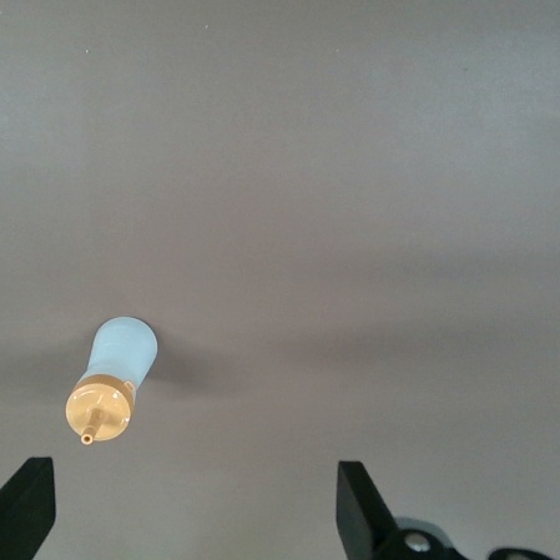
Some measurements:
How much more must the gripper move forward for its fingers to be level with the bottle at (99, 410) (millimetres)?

221

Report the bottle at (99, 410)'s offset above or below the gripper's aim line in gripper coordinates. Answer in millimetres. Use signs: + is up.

-60

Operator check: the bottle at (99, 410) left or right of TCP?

left

